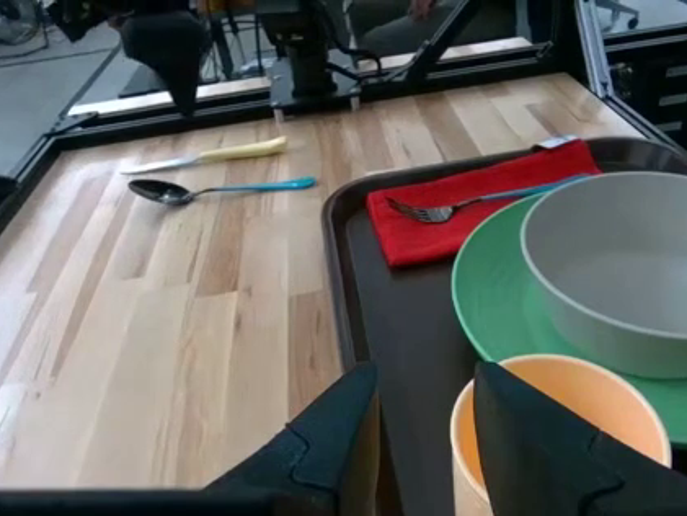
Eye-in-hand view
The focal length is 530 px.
After going 35 cm forward, am I still short of the bowl at pixel (x=678, y=268)? (yes/no) -> No
hand lined up w/ the napkin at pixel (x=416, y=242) to within 3 cm? (yes/no) -> No
Estimate how far the bowl at pixel (x=678, y=268) sits to the left or right of the gripper tips. In centimeters, please. Tell me briefly. -> Probably 20.7 cm to the right.
The napkin: how far in front of the fingers, along the direction the hand points, in centimeters? Tell me briefly. -> About 36.3 cm along the axis.
